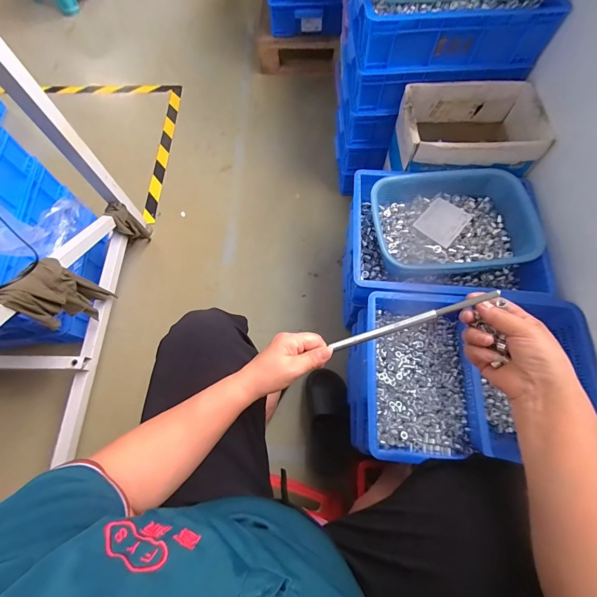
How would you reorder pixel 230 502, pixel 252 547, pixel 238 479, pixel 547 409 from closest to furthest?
1. pixel 252 547
2. pixel 547 409
3. pixel 230 502
4. pixel 238 479

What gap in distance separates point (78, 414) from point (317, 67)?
5.078 feet

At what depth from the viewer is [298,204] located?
108.0cm

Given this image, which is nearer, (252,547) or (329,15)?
(252,547)

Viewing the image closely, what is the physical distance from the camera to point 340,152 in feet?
3.363

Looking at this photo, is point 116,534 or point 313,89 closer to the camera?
point 116,534

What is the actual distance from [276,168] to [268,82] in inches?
17.95

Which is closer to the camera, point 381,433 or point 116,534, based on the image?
point 116,534

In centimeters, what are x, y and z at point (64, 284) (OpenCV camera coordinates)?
(-49.3, -2.9, 65.0)

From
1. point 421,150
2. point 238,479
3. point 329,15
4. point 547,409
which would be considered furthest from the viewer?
point 329,15

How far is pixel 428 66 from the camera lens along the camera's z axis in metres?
0.720

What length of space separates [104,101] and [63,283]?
101.5 cm

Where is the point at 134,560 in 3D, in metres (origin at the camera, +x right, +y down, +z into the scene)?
(-0.108, 0.173, 0.203)

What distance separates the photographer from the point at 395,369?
0.659 metres

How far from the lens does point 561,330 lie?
2.003 ft

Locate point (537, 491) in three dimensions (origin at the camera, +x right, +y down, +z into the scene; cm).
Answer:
(22.2, 18.0, 28.6)

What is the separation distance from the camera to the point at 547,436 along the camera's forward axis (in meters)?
0.289

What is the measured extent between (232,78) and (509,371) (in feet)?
4.900

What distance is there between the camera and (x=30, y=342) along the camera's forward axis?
0.810 metres

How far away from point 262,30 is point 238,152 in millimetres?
605

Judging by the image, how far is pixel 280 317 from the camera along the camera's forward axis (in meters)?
0.953

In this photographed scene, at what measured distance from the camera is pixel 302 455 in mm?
798

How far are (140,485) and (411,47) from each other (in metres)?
0.934
